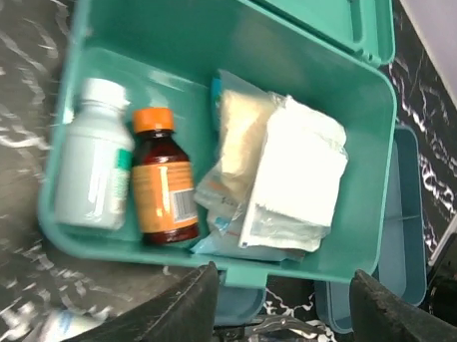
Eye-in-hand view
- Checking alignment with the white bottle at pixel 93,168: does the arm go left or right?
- Left.
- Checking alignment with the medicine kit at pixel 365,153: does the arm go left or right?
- Right.
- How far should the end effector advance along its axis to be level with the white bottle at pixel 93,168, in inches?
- 4.2 inches.
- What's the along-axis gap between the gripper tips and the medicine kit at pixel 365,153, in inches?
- 6.5 inches.
